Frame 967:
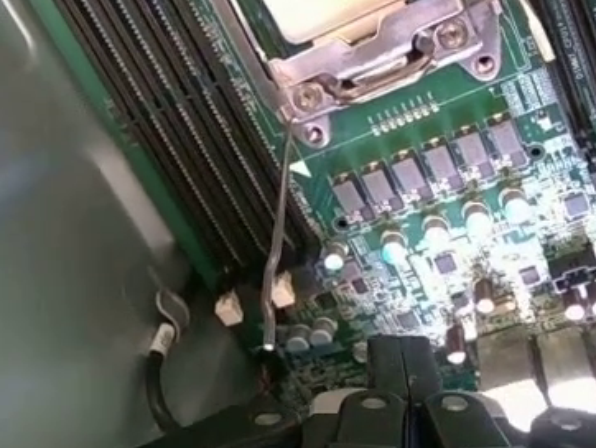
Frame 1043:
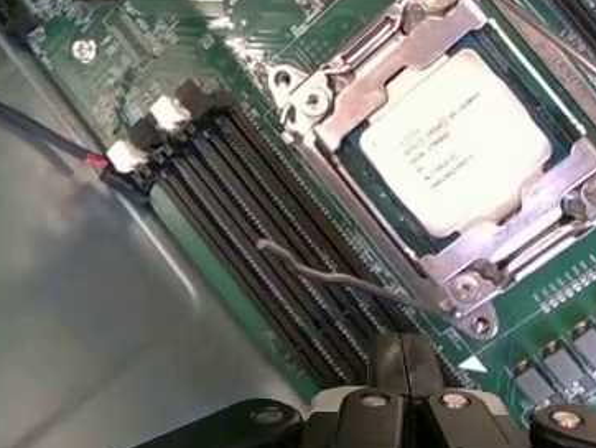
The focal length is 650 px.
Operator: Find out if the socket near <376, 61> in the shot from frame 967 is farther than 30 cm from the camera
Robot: No
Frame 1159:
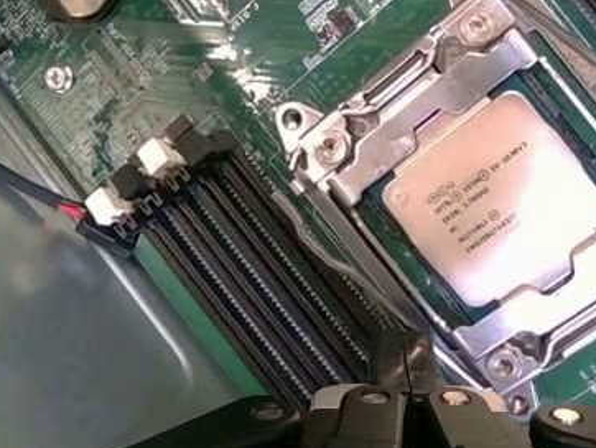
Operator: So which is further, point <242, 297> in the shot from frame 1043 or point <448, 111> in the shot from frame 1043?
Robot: Point <242, 297> in the shot from frame 1043
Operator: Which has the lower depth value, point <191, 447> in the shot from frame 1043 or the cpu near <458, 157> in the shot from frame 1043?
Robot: Point <191, 447> in the shot from frame 1043
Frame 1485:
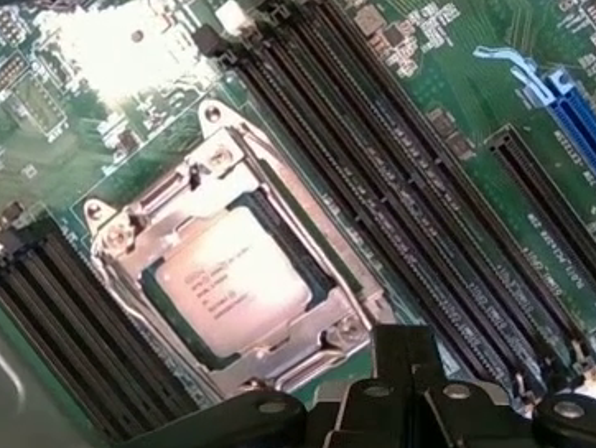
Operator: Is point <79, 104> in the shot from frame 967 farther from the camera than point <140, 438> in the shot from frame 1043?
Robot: Yes
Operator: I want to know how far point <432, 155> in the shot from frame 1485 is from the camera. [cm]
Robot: 18.9 cm
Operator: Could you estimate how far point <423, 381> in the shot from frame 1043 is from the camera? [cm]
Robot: 12.7 cm
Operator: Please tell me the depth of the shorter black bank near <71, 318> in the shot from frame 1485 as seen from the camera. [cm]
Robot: 24.0 cm
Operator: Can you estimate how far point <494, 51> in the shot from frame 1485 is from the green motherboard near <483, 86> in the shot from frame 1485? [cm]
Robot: 1.9 cm
